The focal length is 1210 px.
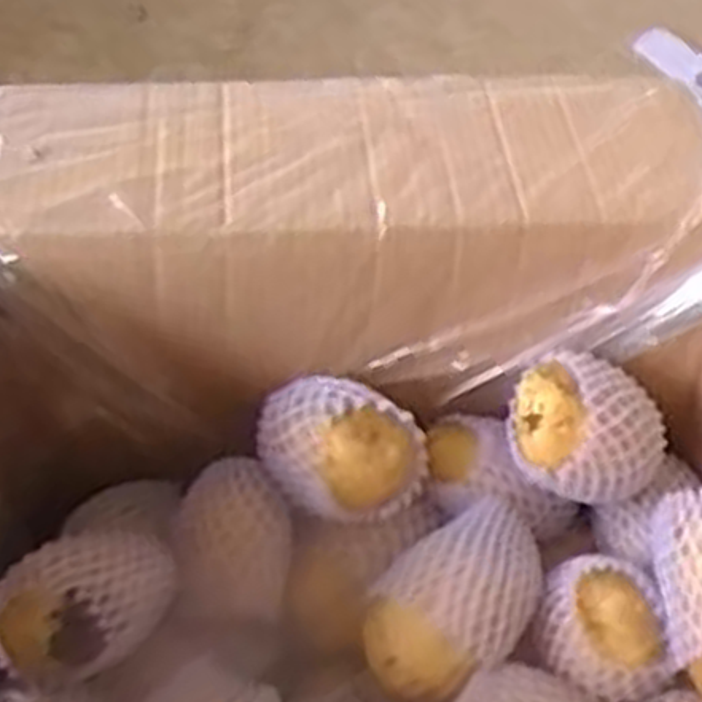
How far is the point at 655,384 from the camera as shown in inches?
29.81

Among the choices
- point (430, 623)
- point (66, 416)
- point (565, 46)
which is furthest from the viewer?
point (565, 46)

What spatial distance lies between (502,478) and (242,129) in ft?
0.84

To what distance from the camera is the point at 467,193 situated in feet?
2.24

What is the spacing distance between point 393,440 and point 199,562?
0.13 m

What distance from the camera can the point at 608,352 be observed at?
73.9 centimetres

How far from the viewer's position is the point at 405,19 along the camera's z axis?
150.9cm

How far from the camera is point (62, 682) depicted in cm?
64.2

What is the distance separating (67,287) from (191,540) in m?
0.16

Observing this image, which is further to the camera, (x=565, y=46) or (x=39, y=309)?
(x=565, y=46)

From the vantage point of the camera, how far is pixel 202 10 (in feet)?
4.83

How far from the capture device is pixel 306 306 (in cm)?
68.2

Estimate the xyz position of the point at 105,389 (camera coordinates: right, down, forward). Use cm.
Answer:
(-14.0, 2.1, 70.8)

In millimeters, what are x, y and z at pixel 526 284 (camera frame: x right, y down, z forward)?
(101, -38, 693)

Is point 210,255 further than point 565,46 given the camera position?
No

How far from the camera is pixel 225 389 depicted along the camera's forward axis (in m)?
0.72

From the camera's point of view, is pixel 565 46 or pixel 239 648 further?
pixel 565 46

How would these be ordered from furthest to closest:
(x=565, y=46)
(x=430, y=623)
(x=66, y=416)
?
(x=565, y=46) > (x=66, y=416) > (x=430, y=623)

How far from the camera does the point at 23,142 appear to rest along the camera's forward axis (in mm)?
674

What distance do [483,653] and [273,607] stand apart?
0.12 meters

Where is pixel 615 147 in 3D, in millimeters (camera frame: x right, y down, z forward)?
(159, -122, 712)

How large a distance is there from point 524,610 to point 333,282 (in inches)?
8.15

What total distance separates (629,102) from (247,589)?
0.38m
